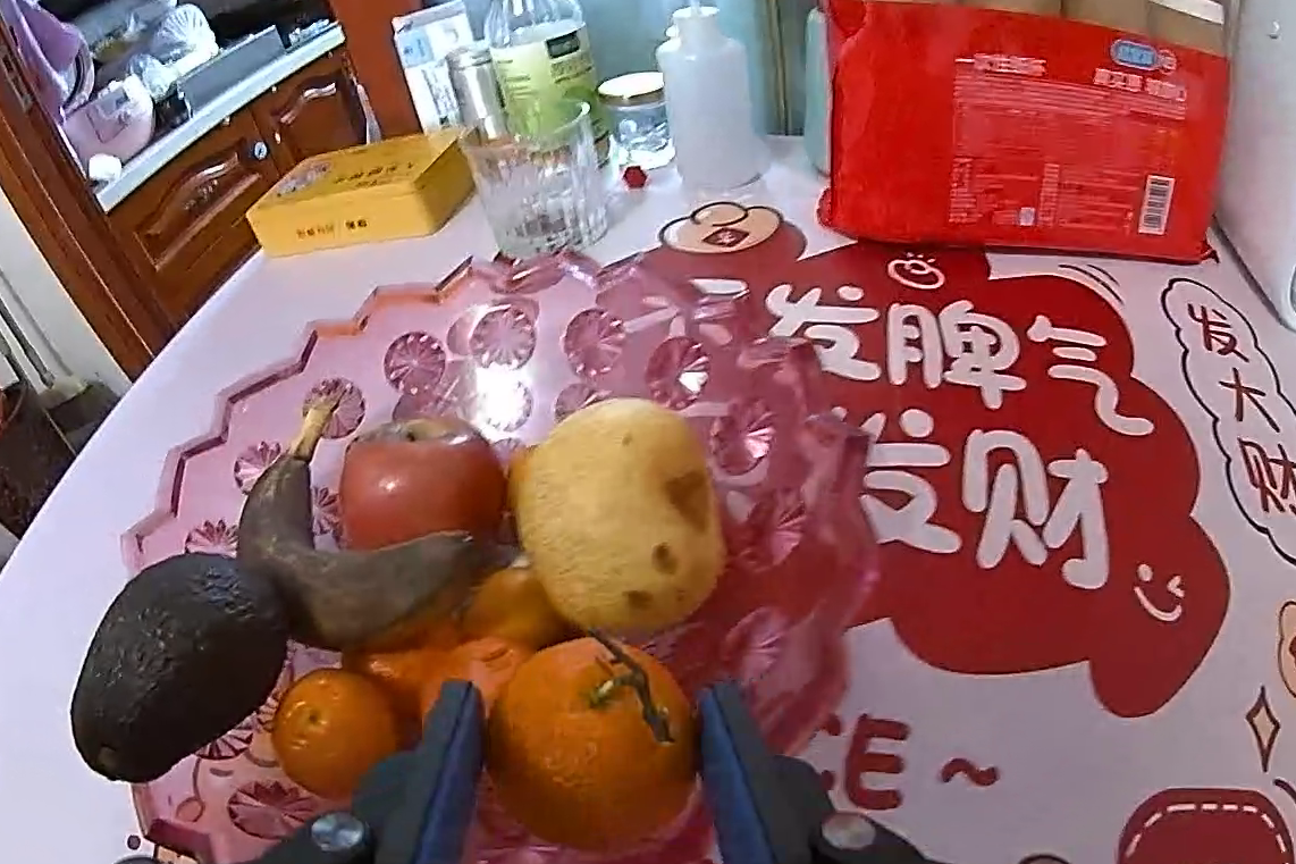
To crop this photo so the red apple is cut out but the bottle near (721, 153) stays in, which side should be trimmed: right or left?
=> Left
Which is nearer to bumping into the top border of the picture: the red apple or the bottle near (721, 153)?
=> The bottle
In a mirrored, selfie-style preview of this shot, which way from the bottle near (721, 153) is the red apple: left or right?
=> Right
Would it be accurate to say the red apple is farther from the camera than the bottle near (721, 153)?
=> No
